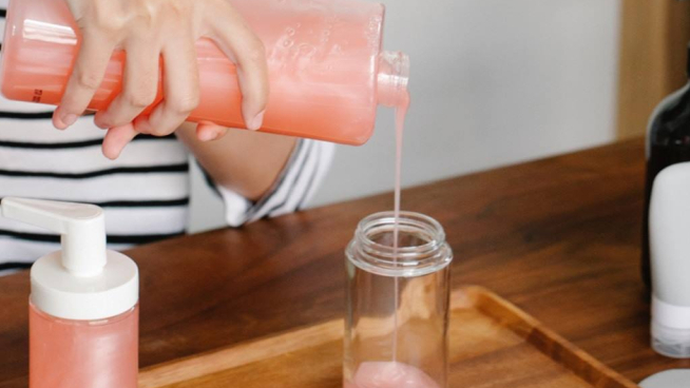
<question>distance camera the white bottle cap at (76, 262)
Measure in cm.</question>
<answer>Maybe 95.0 cm.</answer>
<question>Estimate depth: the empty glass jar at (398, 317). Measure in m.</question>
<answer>Approximately 1.081 m.</answer>
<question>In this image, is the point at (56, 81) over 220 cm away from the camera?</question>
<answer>no</answer>
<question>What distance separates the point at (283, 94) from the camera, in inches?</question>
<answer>The depth is 40.1 in.</answer>
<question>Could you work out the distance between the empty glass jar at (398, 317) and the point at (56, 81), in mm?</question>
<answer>Looks like 263 mm.</answer>
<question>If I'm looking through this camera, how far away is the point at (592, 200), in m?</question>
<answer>It's 1.371 m away.</answer>
